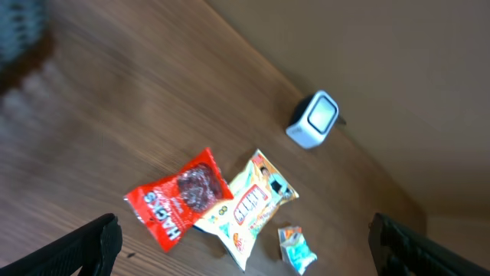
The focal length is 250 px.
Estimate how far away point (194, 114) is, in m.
0.50
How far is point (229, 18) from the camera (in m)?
0.60
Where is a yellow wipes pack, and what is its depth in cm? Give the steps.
Pixel: (235, 219)
Opposite edges: (223, 242), (280, 174)
Apparent size = √((280 - 223)² + (242 - 174)²) = 89 px
True size ≈ 18.5 cm
Distance from the camera = focal length · true size / apparent size = 250 · 18.5 / 89 = 52.0 cm
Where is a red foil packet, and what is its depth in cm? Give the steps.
Pixel: (171, 202)
Opposite edges: (145, 224), (219, 169)
Apparent size = √((219 - 145)² + (224 - 169)²) = 92 px
True size ≈ 15.5 cm
Distance from the camera = focal length · true size / apparent size = 250 · 15.5 / 92 = 42.1 cm
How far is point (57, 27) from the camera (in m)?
0.40
